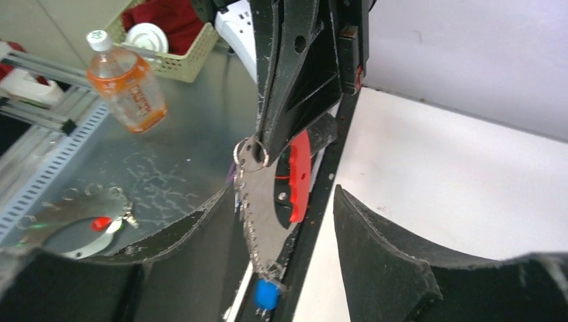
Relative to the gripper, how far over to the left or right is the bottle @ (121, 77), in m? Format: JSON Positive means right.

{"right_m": -0.270}

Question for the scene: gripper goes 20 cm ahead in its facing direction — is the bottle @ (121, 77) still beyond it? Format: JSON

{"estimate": true}

